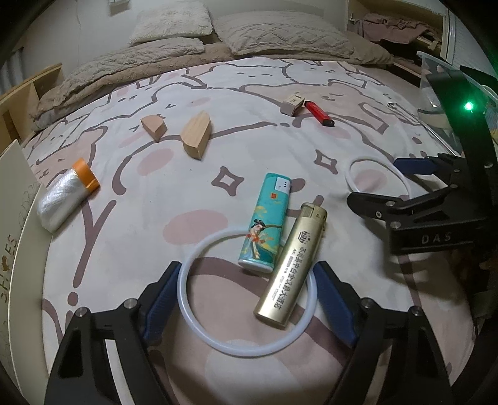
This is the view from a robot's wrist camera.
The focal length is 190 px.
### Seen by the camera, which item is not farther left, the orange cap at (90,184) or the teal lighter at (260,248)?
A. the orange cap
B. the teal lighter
B

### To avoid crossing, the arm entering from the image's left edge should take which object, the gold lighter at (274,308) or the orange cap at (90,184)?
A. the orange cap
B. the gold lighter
A

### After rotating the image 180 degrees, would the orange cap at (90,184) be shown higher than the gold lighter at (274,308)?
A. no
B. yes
A

